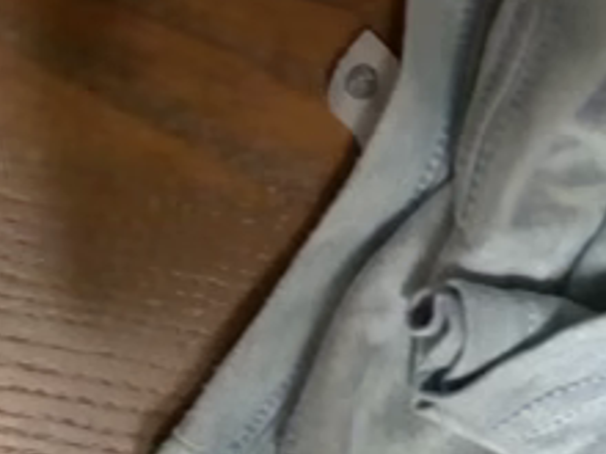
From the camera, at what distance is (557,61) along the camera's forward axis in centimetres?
16.7

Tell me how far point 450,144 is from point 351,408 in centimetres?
5.5

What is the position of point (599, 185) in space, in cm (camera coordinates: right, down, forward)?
(5.8, -0.8, 17.0)

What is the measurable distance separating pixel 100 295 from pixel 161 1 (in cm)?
5.4

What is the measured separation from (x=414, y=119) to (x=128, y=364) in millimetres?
71

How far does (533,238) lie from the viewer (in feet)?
0.545

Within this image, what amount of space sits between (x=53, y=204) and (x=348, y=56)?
0.059 m

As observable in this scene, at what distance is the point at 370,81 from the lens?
17.1 centimetres

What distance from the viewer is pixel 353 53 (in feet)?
0.556

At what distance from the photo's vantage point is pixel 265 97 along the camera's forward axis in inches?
6.63

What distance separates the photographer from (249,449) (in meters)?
0.175

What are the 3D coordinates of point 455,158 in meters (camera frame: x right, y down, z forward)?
(0.030, -0.013, 0.171)

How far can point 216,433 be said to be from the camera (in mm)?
174

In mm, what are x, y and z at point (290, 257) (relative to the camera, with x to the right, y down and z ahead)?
(-2, 6, 174)

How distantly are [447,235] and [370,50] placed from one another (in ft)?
0.125

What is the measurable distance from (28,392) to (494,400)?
0.085 m

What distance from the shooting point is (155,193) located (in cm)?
16.8

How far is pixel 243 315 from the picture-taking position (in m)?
0.175
